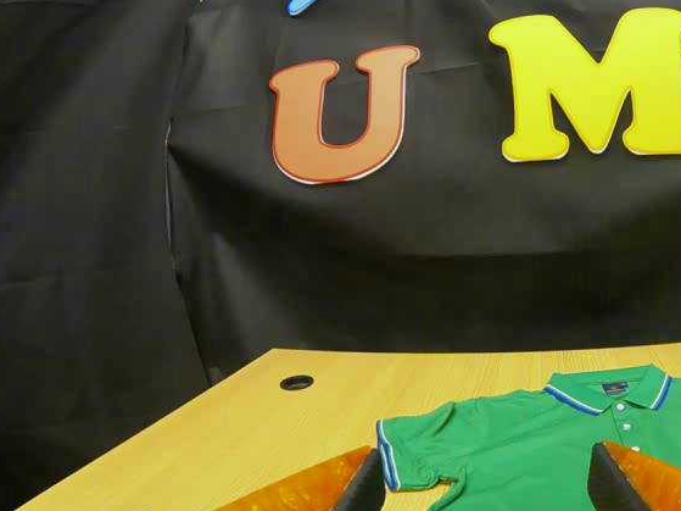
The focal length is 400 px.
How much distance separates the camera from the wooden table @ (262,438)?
Approximately 46.8 centimeters.
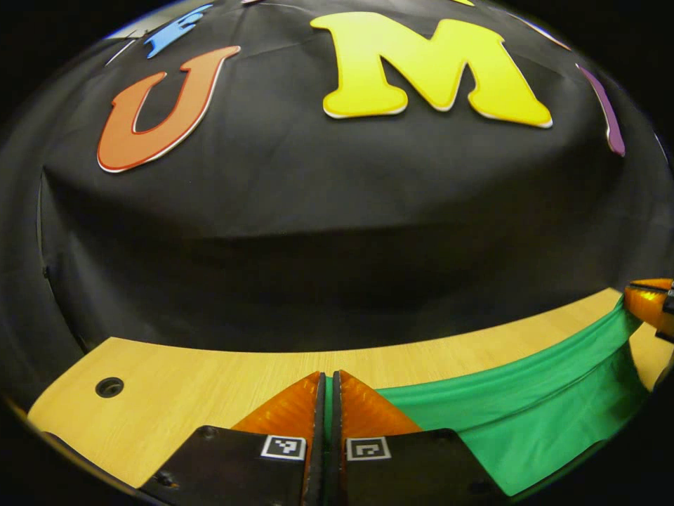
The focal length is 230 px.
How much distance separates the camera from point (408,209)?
Approximately 26.5 centimeters.
